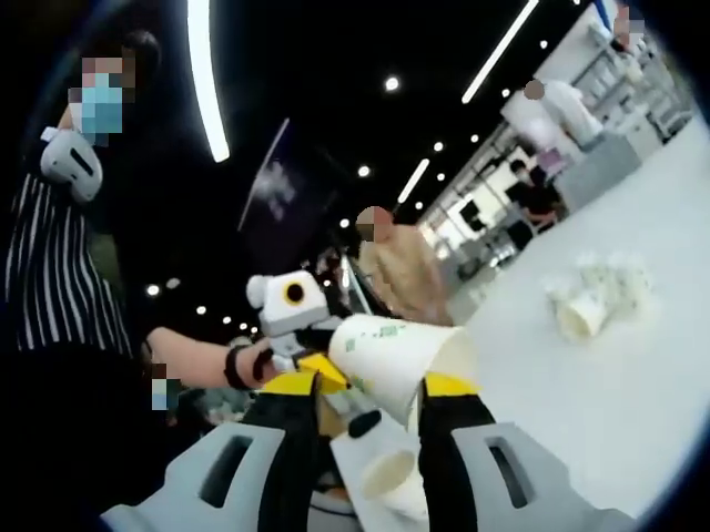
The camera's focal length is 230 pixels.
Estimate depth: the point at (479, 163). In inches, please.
195.5 inches
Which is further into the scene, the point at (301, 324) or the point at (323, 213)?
the point at (323, 213)
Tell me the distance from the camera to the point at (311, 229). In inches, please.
28.0 inches
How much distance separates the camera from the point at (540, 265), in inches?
25.1 inches
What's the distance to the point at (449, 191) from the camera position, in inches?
215.7 inches
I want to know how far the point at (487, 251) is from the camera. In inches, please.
205.2 inches
